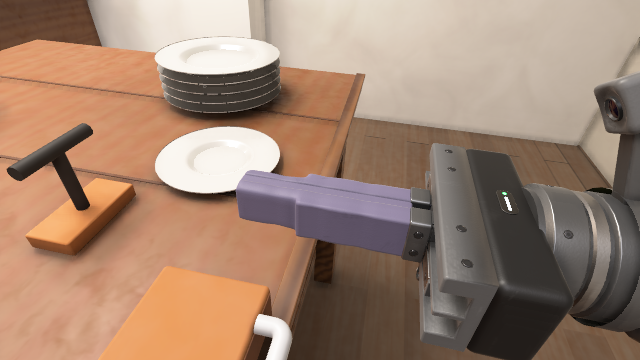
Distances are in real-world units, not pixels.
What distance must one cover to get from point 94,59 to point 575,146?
2685 mm

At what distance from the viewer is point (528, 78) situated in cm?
210.3

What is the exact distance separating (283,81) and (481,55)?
66.66 inches

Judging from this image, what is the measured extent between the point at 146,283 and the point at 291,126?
0.402 m

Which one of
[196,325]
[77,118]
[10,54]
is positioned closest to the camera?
[196,325]

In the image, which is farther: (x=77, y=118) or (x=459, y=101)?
(x=459, y=101)

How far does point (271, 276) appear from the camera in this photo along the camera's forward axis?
0.397 meters

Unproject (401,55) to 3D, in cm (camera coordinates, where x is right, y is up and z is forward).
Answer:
(52.0, 79.4, 217.9)

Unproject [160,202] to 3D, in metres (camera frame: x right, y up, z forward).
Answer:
(-0.230, -0.032, 0.492)

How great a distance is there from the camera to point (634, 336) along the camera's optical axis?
0.159 metres

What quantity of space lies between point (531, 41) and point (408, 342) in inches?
72.33

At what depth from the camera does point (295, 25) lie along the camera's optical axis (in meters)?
2.206

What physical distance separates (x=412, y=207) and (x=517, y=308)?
66mm

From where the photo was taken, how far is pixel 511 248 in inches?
5.65

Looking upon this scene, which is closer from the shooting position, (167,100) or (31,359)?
(31,359)

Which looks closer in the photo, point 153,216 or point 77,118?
point 153,216

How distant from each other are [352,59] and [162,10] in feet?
3.956

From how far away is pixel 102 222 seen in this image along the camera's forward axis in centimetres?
44.4

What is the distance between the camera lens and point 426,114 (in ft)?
7.784

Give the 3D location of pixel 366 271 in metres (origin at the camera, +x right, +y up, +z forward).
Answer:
(0.190, -0.373, 1.395)

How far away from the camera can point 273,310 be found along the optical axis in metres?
0.357

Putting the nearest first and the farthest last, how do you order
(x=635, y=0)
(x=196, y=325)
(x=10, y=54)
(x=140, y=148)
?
(x=196, y=325) → (x=140, y=148) → (x=10, y=54) → (x=635, y=0)

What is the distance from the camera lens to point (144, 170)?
0.552 meters
